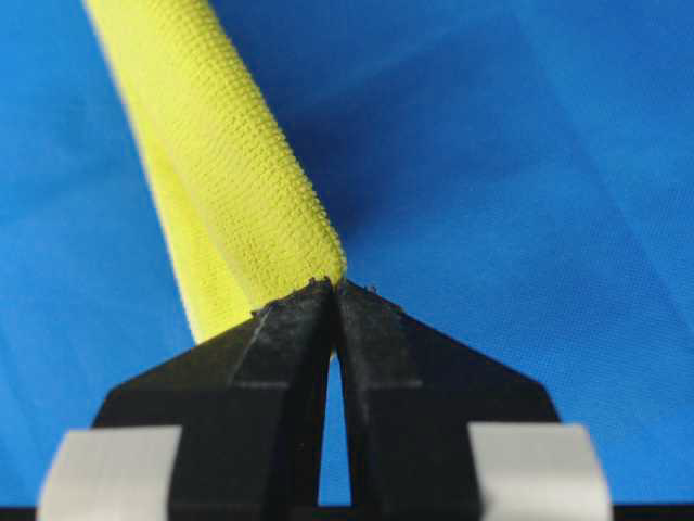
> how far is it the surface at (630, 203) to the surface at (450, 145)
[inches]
2.9
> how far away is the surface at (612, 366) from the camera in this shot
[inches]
10.8
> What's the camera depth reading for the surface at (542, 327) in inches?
10.9
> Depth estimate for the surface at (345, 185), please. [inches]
11.2
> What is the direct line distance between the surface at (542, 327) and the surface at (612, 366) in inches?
1.2
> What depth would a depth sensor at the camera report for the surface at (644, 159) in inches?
11.0
